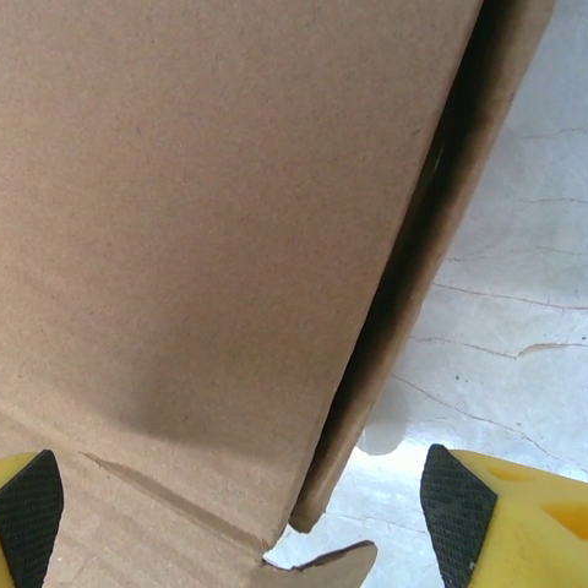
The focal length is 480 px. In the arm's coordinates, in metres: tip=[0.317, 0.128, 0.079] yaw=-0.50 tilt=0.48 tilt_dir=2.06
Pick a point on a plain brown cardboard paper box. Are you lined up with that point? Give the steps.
Plain brown cardboard paper box: pixel (129, 211)
Going straight down, the gripper lands at: (275, 431)
Error right in the image: about -0.038 m
Error up in the image: about 0.050 m
Image right, in the arm's axes = (cos(yaw), sin(yaw)) = (cos(-0.50), sin(-0.50)) = (0.878, -0.479)
Image up, in the arm's axes = (-sin(yaw), cos(yaw)) = (0.479, 0.878)
Move = error right * image right + error up * image up = -0.038 * (0.878, -0.479) + 0.050 * (0.479, 0.878) = (-0.009, 0.062) m
Target = tip + move = (0.317, 0.128) + (-0.009, 0.062) = (0.308, 0.190) m
Length of the move = sqrt((-0.009)^2 + 0.062^2) = 0.063 m
Lined up (within 0.02 m)? 0.063 >= 0.02, so no
